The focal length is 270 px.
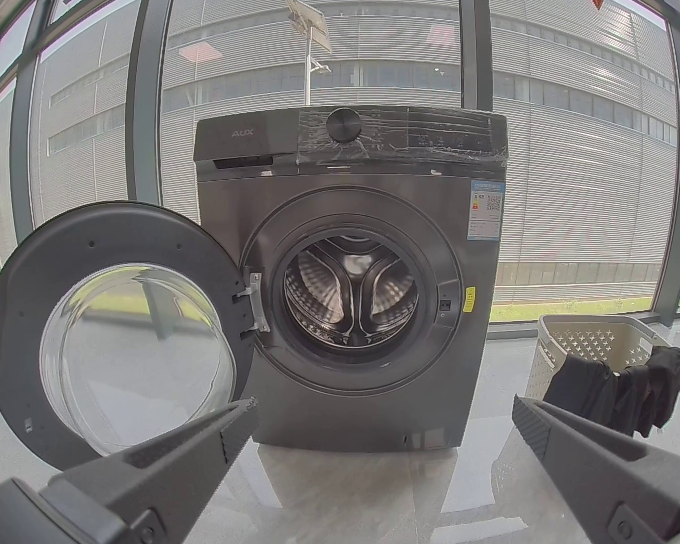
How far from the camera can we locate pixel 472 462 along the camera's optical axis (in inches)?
22.95

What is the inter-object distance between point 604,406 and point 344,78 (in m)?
1.344

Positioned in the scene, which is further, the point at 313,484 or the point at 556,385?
the point at 313,484

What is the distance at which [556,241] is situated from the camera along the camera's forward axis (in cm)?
103.2

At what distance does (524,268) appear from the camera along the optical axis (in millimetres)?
1100

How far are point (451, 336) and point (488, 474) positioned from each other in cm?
42.5

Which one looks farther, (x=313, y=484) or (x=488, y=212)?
(x=313, y=484)

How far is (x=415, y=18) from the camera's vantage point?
825 mm

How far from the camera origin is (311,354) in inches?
22.70

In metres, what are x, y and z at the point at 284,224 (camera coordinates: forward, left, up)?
(0.489, 0.103, 0.085)

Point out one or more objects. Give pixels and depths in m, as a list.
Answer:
- washing machine (354, 275): 0.552 m

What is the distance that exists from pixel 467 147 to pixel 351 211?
0.750ft

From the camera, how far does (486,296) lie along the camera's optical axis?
0.481 metres

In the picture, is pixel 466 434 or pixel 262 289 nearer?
pixel 262 289

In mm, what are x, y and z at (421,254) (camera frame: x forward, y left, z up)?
(477, -149, 32)

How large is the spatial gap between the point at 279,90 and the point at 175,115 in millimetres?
539

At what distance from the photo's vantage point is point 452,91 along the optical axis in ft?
2.980

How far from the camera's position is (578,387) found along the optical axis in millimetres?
420
